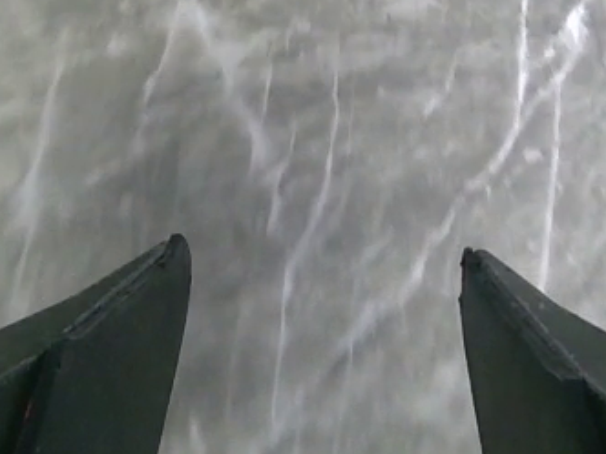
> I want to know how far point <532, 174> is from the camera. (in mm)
roughly 266 millimeters
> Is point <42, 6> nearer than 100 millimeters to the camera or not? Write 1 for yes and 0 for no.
0
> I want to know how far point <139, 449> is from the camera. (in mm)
roughly 123 millimeters
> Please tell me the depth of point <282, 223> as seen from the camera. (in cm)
roughly 22 centimeters
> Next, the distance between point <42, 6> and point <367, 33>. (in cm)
roughly 10 centimeters
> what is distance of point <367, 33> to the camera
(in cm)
roughly 23 centimeters
